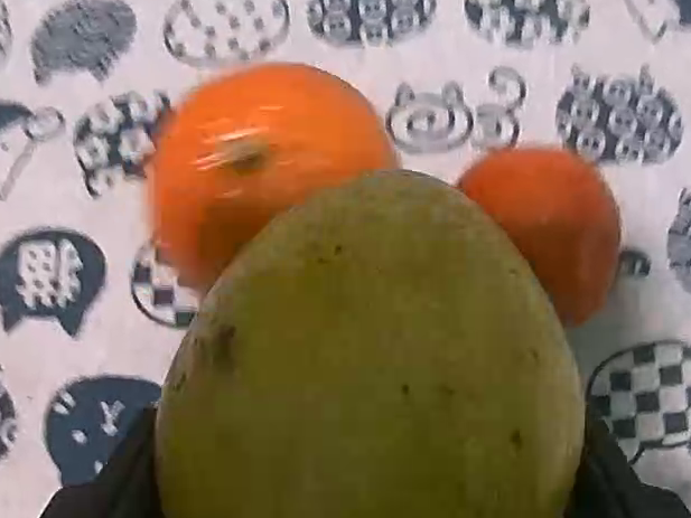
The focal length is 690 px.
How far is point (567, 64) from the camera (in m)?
0.204
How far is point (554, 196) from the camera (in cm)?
15.1
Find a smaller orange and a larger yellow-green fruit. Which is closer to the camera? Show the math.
Smaller orange: pixel (547, 198), depth ≈ 15.1 cm
Larger yellow-green fruit: pixel (372, 395), depth ≈ 8.1 cm
Compare the depths: 8.1 < 15.1
Closer: larger yellow-green fruit
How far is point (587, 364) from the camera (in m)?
0.174
